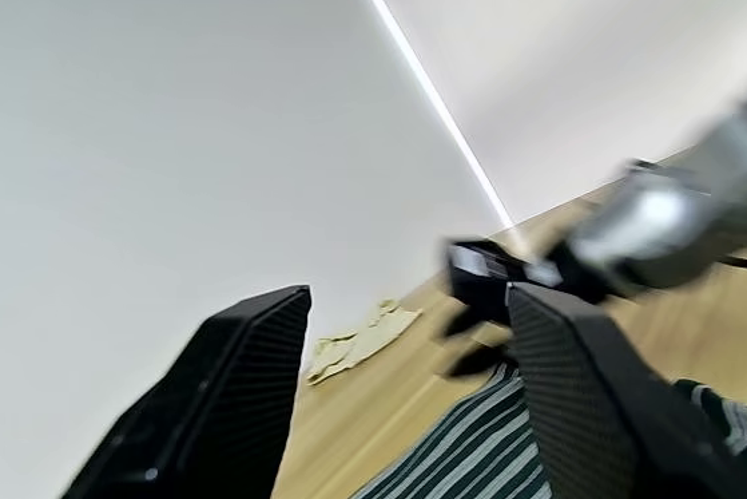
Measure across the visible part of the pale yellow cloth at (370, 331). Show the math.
Actual span ≈ 20.3 cm
Endpoints: (308, 370), (406, 310)
Apparent span = √((406 − 308)² + (370 − 310)²) = 115 px
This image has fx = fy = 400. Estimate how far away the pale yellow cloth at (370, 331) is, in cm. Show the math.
Depth = focal length × actual span / apparent span = 400 × 20.3 / 115 = 70.6 cm
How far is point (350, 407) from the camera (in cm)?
51.2
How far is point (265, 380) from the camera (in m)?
0.075
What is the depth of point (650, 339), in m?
0.336
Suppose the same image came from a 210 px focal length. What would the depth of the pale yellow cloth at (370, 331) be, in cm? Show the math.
Depth = focal length × actual span / apparent span = 210 × 20.3 / 115 = 37.1 cm
